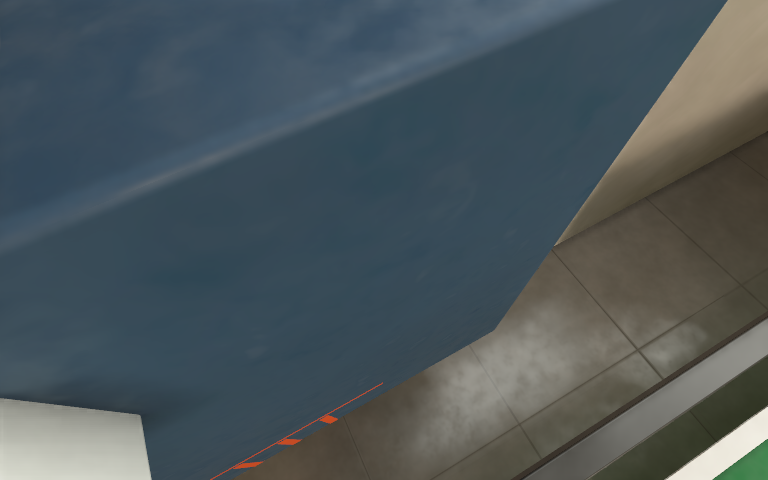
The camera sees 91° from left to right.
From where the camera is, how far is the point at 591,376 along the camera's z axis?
1528 mm

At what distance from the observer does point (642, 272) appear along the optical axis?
1728 millimetres

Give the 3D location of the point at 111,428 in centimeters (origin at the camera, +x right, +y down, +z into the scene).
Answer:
(-20.0, 13.8, 27.5)

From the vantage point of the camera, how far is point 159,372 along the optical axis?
0.271m

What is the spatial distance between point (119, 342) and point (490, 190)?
0.268m

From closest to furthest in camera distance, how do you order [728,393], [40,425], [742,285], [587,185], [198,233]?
[198,233], [40,425], [587,185], [728,393], [742,285]

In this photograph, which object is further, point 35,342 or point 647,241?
point 647,241

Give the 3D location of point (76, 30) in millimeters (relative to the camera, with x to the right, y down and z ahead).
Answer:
(-159, -108, 194)

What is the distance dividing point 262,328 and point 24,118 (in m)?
0.189

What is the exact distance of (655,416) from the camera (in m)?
0.765

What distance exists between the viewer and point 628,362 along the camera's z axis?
1.545 meters

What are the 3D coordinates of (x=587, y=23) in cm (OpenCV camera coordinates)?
(10.5, -11.2, 19.4)

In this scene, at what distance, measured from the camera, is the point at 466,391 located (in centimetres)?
153.1

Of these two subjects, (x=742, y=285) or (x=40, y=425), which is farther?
(x=742, y=285)

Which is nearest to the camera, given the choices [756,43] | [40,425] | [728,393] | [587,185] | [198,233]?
[198,233]

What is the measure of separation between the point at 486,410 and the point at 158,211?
1584 mm

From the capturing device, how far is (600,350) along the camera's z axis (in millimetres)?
1575

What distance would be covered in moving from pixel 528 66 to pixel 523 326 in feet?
5.285

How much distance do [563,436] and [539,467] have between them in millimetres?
848

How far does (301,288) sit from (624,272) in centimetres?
187.5

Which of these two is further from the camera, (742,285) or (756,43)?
(742,285)

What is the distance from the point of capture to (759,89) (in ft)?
4.657

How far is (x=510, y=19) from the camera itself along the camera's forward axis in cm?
17.7
